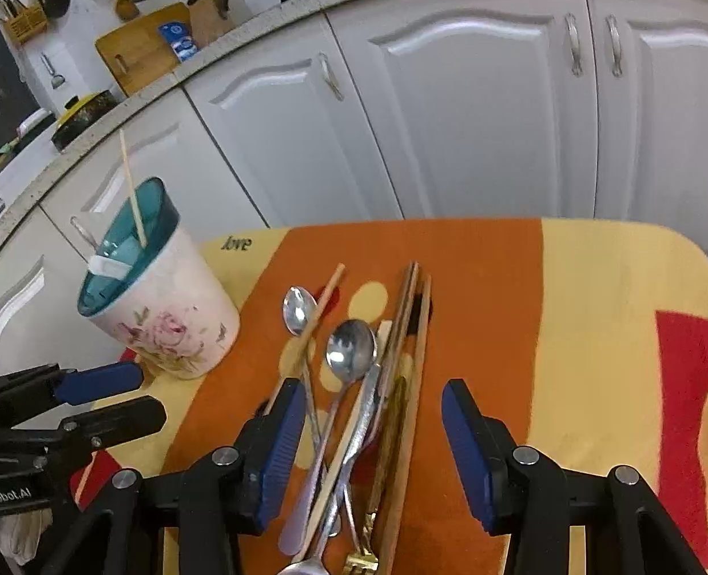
Input: Is point 434,564 less than 2 inches out from the lens? Answer yes or no.
Output: no
Input: Is point 75,182 less than 9.6 inches out from the lens? Answer yes or no.
Output: no
Input: Is the gold fork at 362,565 less than 8.8 inches out from the lens? Answer yes or no.
Output: yes
Input: Is point 300,144 less than 40 inches out from the lens? Answer yes or no.
Output: yes
Input: Is point 291,36 less than 10 inches out from the lens? Answer yes or no.
Output: no
Input: Is point 217,142 less than 20 inches out from the lens? Answer yes or no.
Output: no
